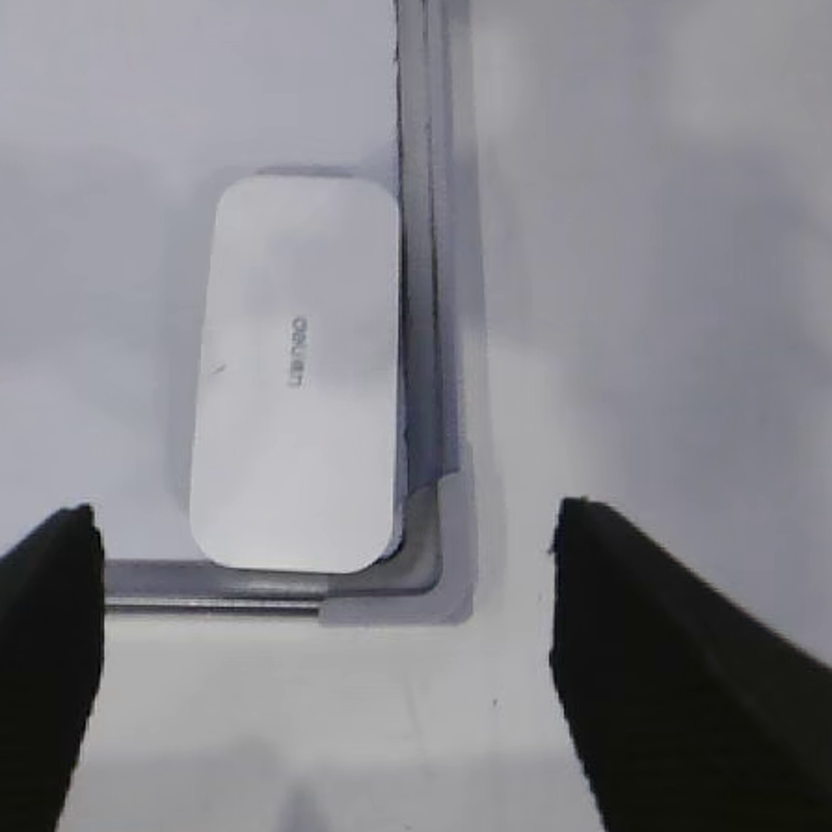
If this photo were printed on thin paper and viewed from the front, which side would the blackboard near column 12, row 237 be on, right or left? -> left
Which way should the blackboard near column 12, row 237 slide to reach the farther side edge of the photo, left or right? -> right
